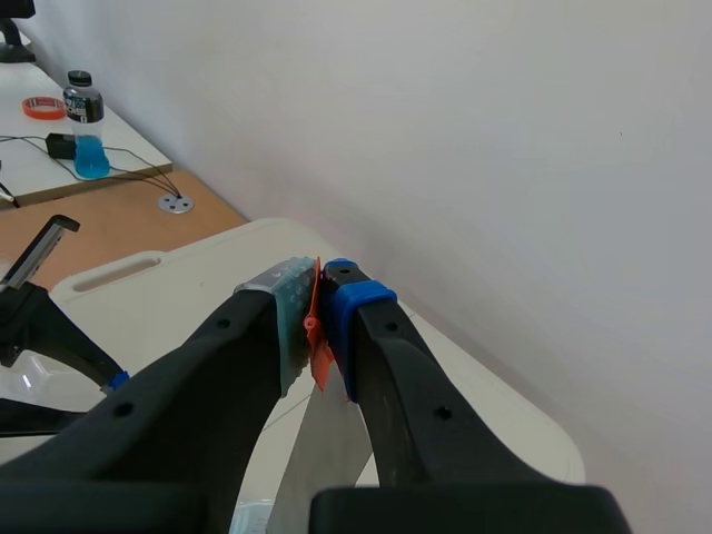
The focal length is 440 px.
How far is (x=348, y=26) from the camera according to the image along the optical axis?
0.653 metres

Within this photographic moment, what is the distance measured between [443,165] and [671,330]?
367mm

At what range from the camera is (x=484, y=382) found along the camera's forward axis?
53.6 centimetres

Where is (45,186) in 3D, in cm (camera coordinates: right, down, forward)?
(-66.4, -16.5, 89.8)

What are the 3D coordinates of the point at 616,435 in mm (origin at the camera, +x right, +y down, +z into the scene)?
(371, 249, 627)

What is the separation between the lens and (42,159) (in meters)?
0.962

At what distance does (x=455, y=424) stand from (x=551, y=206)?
0.565 m

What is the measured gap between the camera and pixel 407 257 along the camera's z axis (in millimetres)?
756

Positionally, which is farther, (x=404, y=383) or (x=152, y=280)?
(x=152, y=280)

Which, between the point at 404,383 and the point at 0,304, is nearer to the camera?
the point at 404,383

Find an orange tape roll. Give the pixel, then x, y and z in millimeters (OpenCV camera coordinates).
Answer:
(45, 106), at (-818, -409, 1106)

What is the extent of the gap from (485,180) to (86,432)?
0.610 meters

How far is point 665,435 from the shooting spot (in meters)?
0.578

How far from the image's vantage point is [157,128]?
3.645ft

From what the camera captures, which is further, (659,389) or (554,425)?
(659,389)

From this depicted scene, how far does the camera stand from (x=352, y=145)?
2.431ft

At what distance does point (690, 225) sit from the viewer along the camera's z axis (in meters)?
0.482

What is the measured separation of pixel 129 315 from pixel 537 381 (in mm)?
583
